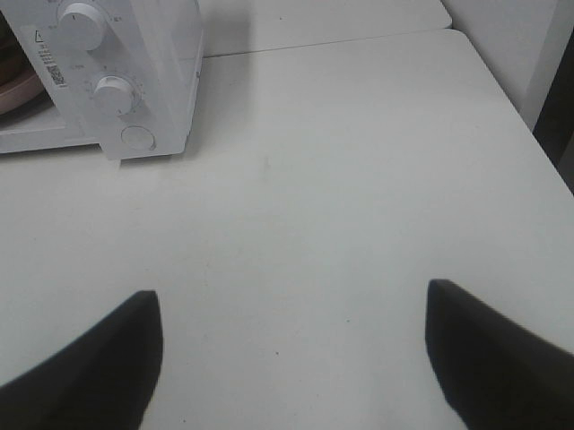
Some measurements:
Distance between end-effector fingertips and the microwave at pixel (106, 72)? Tell me briefly.
I'd put it at 0.414 m.
How far does the dial at pixel (114, 93) sit to either side of the jaws? Tell me briefly.
My estimate is 0.169 m to the left.
Left or right of the gripper: the round button at pixel (82, 27)? Tell me briefly.
Left, judging by the image.
How far ahead of the fingertips is the dial at pixel (114, 93), measured along the gripper's pointing direction? Tell me briefly.
Estimated 0.366 m.
In the approach direction, what's the distance between the fingertips and the round button at pixel (82, 27)? Tell me briefly.
0.337 m or so.
